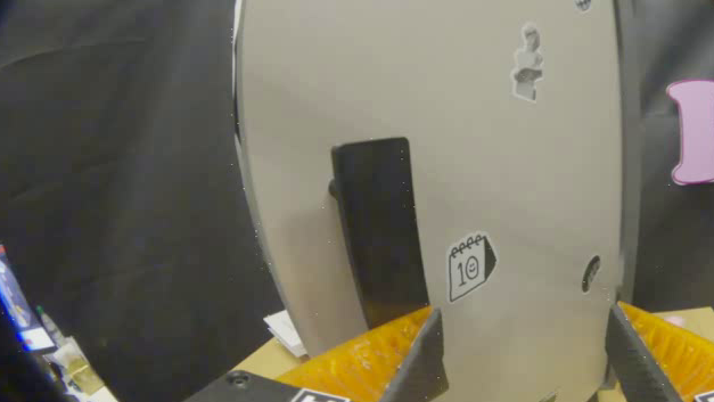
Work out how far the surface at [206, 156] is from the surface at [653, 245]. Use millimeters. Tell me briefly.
From the surface at [206, 156] to the surface at [653, 245] it is 1399 millimeters.
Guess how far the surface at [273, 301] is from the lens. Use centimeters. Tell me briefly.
Along the camera's viewing axis, the surface at [273, 301] is 131.7 centimeters out.
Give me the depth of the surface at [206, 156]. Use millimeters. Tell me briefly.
In camera coordinates, the surface at [206, 156] has a depth of 1148 millimeters.
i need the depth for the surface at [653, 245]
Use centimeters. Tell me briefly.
From the lens, the surface at [653, 245] is about 75.6 centimeters away.
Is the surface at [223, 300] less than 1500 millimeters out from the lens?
Yes
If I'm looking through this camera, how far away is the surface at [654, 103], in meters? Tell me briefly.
The estimated depth of the surface at [654, 103] from the camera is 0.663 meters.
